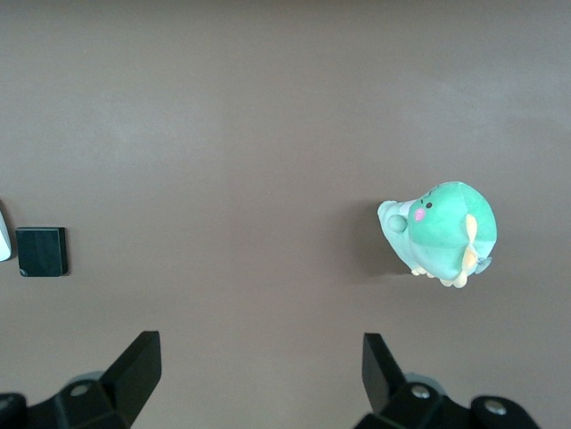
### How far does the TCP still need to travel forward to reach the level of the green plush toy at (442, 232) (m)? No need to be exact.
0.25 m

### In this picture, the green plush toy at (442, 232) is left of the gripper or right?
Right

